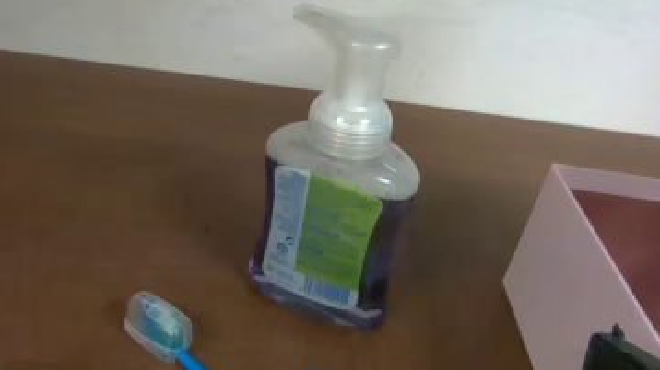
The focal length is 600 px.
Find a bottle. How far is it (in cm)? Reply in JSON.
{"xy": [343, 177], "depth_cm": 29.1}
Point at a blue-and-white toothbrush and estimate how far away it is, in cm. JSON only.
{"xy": [159, 330], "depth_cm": 29.9}
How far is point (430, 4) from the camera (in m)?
0.586
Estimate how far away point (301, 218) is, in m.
0.311
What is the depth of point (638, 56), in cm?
60.7
